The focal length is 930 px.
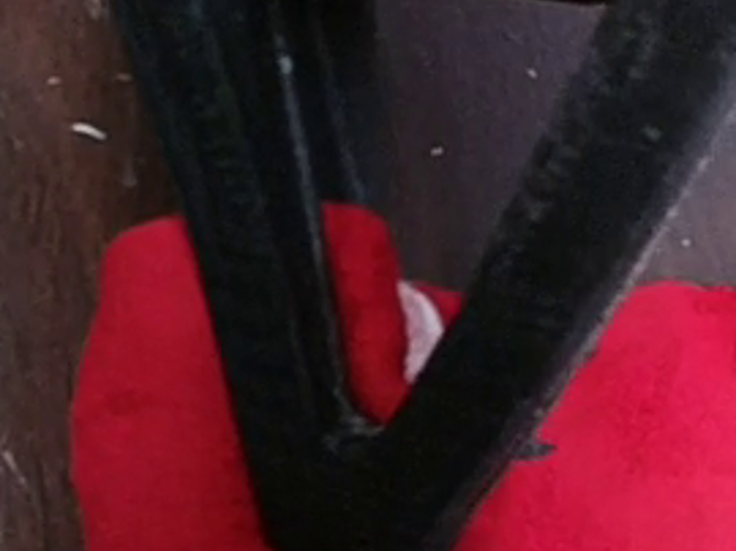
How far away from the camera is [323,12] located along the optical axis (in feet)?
0.31

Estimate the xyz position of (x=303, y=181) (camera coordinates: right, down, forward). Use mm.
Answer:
(-6, -8, 81)

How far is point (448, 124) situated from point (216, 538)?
0.08m

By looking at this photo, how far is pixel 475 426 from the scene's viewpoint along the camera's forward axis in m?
0.08

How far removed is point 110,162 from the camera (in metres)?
0.12

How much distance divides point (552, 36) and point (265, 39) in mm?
94

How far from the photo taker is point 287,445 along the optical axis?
3.22 inches

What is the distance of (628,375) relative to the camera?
13.4cm

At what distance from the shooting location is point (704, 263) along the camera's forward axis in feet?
0.53

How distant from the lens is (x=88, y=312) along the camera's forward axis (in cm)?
11.0

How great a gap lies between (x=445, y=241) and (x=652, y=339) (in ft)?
0.12

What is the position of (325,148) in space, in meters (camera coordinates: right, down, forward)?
(-0.004, -0.012, 0.087)

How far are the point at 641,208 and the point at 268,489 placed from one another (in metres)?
0.04

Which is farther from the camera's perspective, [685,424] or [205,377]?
[685,424]

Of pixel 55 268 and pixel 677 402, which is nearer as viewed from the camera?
pixel 55 268

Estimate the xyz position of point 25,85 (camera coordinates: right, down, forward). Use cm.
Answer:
(-4.5, -2.5, 11.5)

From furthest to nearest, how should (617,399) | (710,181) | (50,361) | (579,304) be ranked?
1. (710,181)
2. (617,399)
3. (50,361)
4. (579,304)

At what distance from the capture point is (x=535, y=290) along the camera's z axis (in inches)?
2.81

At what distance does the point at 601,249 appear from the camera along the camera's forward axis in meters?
0.07

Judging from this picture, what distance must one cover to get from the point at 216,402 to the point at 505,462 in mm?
28

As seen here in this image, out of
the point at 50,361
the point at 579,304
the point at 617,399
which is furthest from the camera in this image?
the point at 617,399

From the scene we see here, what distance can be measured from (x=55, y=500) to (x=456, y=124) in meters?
0.08

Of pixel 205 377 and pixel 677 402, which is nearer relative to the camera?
pixel 205 377
